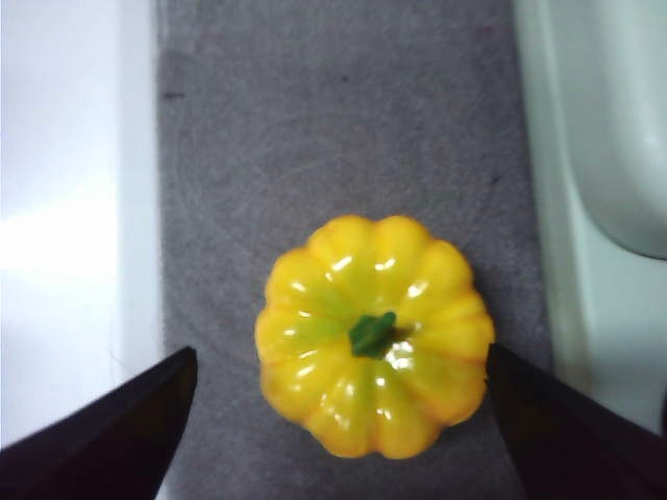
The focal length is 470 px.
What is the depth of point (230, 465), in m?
0.186
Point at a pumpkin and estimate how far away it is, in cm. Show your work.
Pixel: (417, 302)
Opposite edges: (254, 337), (494, 337)
Span in the image = 494 - 254 = 240 px
True span: about 7.5 cm
Depth = focal length * true span / span in the image = 470 * 7.5 / 240 = 14.7 cm
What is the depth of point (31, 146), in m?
0.202
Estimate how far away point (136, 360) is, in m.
0.191
